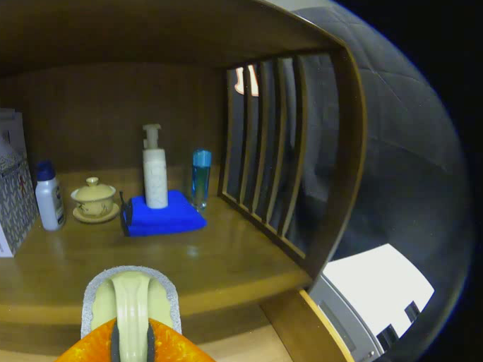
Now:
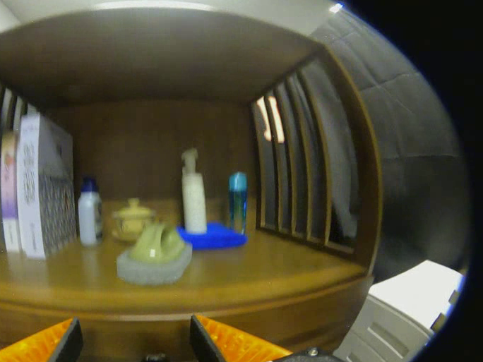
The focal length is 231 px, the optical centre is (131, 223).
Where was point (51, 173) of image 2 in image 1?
[1, 168]
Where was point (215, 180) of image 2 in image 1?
[178, 143]
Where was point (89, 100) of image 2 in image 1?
[37, 66]
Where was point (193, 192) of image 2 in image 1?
[154, 167]
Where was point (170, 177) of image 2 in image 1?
[131, 144]
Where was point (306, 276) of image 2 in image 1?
[254, 281]
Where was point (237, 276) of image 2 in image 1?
[191, 277]
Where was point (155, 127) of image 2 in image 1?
[114, 91]
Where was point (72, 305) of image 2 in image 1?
[52, 321]
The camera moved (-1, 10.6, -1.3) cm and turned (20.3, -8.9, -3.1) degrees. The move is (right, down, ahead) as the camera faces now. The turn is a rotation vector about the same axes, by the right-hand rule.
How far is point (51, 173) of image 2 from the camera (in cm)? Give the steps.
Same point in image 1: (1, 168)
Lens distortion: too large to triangulate
Depth by eye ≈ 35.8 cm
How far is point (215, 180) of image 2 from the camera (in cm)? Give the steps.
Same point in image 1: (178, 143)
Lens distortion: too large to triangulate
Depth by eye ≈ 50.3 cm
